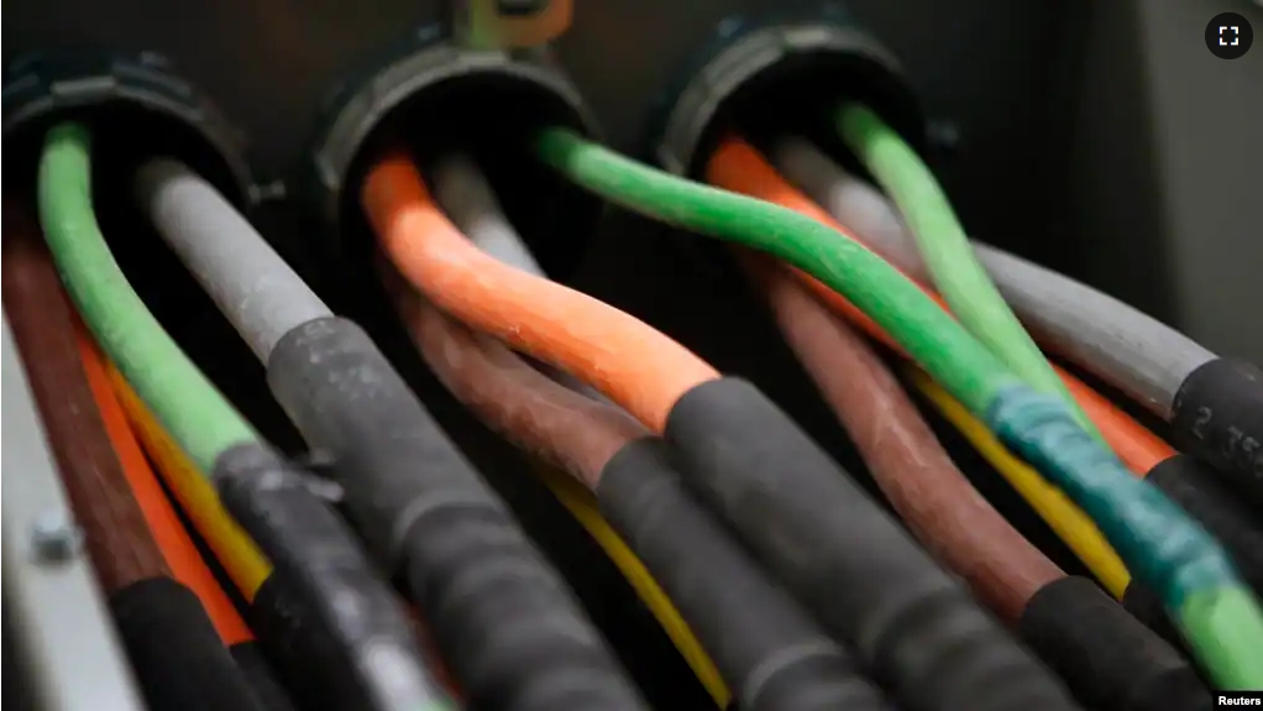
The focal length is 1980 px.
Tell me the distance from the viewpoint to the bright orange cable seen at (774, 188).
roughly 0.627 meters
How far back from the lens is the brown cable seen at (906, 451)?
roughly 0.537 meters
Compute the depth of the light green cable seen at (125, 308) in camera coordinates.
roughly 0.515 meters
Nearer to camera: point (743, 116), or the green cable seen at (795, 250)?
the green cable seen at (795, 250)
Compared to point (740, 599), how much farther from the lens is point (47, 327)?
roughly 0.090 meters
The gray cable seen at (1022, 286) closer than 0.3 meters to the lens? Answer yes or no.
no
